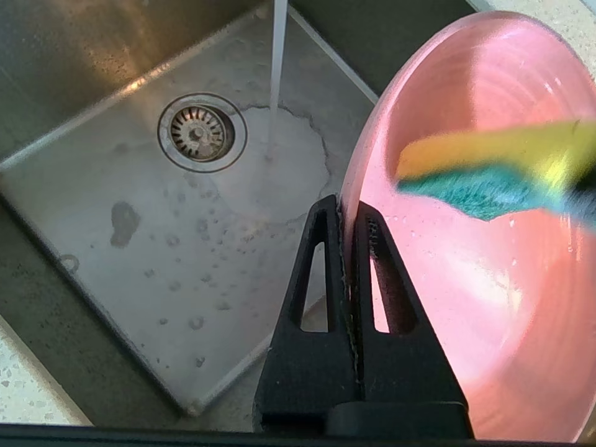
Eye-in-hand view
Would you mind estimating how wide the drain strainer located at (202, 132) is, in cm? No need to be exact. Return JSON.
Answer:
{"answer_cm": 12}
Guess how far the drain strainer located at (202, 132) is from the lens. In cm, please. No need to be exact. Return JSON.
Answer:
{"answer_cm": 55}
